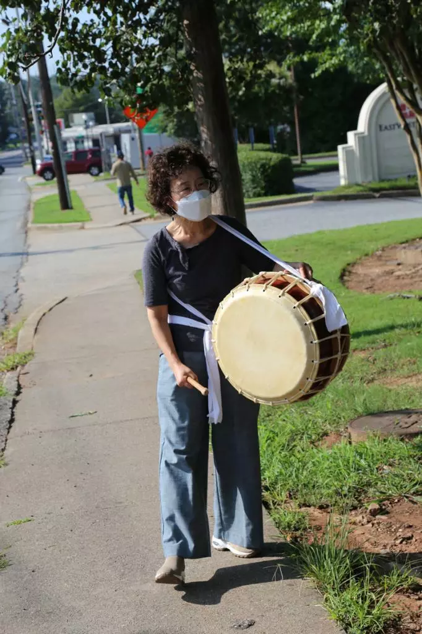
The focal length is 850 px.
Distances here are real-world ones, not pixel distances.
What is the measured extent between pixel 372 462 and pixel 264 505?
0.67m

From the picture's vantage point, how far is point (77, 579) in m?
3.94

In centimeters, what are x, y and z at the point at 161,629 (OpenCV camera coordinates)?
(-20, 126, 341)

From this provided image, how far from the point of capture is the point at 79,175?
58062mm

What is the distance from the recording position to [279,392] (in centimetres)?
350

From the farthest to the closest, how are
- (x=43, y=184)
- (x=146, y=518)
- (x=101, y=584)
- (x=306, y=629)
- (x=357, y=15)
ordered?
(x=43, y=184), (x=357, y=15), (x=146, y=518), (x=101, y=584), (x=306, y=629)

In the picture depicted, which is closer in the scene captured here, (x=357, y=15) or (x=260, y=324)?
(x=260, y=324)

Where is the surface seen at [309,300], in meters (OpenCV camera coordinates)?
(0.39, -0.07, 3.39)

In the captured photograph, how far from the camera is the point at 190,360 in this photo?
3.81m

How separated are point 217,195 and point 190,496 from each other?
364 centimetres

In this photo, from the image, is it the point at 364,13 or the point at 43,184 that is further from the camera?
the point at 43,184

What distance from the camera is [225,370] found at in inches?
144

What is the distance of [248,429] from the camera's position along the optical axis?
3.86 m

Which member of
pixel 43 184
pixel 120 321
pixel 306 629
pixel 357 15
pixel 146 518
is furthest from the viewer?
pixel 43 184

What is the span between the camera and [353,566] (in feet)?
12.1

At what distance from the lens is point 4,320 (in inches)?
457

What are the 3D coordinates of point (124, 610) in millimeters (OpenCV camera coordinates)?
(-365, 1243, 3594)

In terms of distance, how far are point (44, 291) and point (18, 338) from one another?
3786mm

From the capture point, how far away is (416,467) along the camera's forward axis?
15.1 feet

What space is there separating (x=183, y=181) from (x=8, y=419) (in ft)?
12.3

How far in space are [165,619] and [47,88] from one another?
88.5 feet

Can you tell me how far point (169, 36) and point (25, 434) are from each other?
138 inches

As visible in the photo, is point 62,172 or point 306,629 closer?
point 306,629
